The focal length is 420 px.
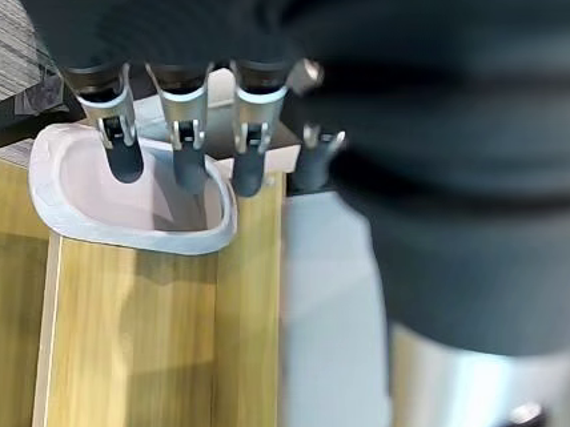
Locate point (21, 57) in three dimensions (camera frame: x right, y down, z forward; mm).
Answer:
(-461, -273, 721)

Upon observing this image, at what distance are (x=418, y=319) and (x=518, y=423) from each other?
0.022 m

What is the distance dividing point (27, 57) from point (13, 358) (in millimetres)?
567

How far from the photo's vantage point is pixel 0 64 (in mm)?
688

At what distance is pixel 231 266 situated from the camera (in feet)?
1.504

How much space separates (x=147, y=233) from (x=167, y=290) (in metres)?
0.083

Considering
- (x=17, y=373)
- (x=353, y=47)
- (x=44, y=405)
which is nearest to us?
(x=353, y=47)

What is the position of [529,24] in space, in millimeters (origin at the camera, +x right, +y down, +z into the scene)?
(24, -19, 45)

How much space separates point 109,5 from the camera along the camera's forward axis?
0.234 ft

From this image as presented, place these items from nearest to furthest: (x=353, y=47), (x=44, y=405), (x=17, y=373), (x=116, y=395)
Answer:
(x=353, y=47) < (x=44, y=405) < (x=116, y=395) < (x=17, y=373)

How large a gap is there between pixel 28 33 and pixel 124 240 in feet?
2.077

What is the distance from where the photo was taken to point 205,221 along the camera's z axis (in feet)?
1.263

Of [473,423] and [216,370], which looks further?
[216,370]

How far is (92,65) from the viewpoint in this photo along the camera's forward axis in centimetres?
9.0

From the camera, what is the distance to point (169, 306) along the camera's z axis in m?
0.391

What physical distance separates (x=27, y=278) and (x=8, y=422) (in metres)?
0.149

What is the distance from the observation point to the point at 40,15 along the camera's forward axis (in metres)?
0.074

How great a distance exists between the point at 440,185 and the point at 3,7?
886 mm

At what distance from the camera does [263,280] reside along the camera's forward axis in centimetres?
44.1

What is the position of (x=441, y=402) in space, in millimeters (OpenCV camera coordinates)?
(24, 30, 65)

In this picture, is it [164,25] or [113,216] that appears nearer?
[164,25]

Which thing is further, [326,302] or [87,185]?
[326,302]

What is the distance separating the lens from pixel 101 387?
1.025ft
